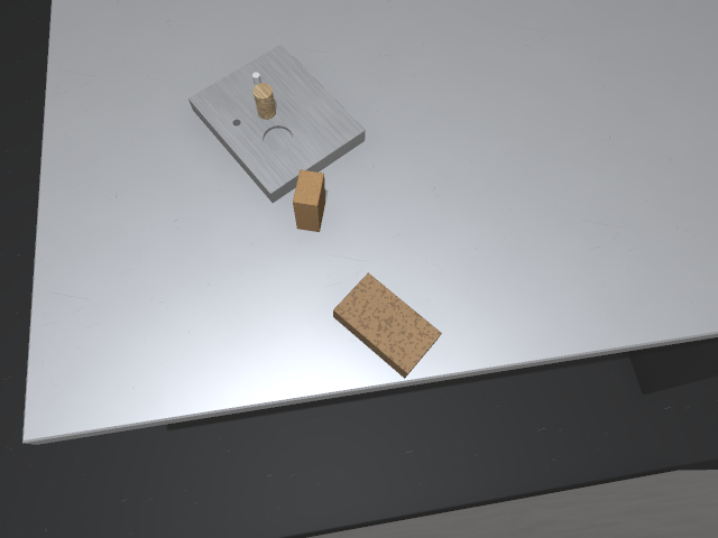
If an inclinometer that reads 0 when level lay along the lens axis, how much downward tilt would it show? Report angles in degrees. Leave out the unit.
68

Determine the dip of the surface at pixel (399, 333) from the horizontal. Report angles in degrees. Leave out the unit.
0

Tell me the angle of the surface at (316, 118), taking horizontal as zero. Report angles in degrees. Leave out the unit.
0

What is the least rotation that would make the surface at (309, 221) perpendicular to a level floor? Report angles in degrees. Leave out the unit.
0

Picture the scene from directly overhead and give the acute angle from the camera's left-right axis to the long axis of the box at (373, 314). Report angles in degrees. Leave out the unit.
41

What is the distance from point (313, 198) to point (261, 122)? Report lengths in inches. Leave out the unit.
6

